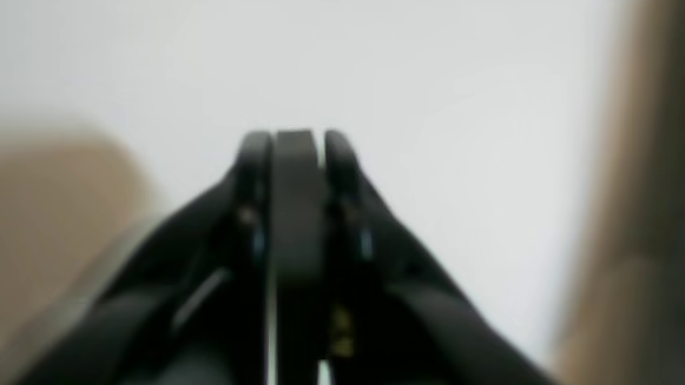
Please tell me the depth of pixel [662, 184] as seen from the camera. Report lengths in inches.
6.4
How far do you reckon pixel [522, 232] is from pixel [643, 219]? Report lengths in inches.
1.2
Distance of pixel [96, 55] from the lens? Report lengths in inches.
6.1
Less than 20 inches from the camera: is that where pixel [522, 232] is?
Yep.
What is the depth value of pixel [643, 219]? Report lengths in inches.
6.4
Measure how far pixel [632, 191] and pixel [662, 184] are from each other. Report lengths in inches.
0.3
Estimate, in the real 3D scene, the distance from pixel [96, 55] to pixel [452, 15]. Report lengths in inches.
3.5
